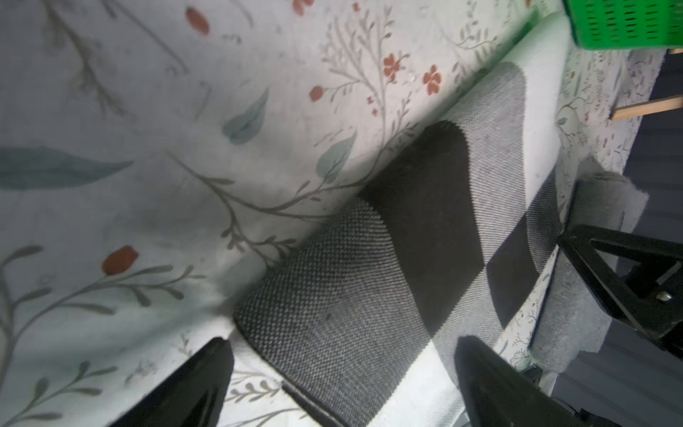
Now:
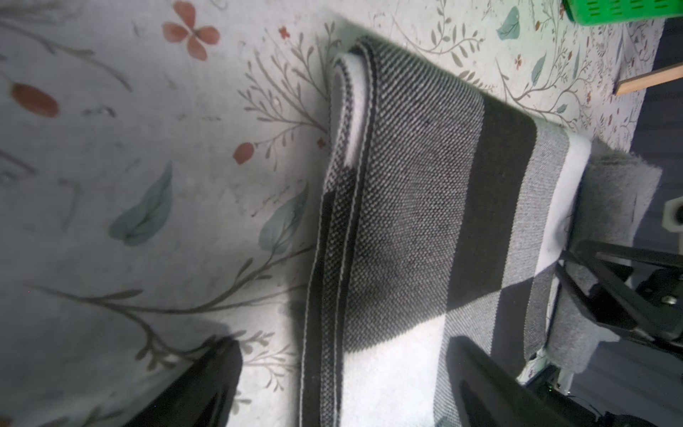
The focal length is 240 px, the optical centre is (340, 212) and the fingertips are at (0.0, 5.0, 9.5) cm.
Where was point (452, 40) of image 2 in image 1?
[476, 40]
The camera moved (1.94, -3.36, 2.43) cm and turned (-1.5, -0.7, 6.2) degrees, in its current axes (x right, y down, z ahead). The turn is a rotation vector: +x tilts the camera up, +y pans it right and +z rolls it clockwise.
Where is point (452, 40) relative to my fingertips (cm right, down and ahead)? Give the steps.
In image 1: (476, 40)
Lens distortion: small, but non-square pixels can throw off triangulation
Depth by eye ≈ 13.8 cm
Right of the camera ≈ 6.4 cm
Down from the camera ≈ -9.3 cm
From the fingertips = (right, down, depth) - fingertips = (6.4, -9.3, 13.8) - (0.0, 5.0, 9.5) = (6.4, -14.3, 4.3) cm
Would the fingertips close on that exact spot? no
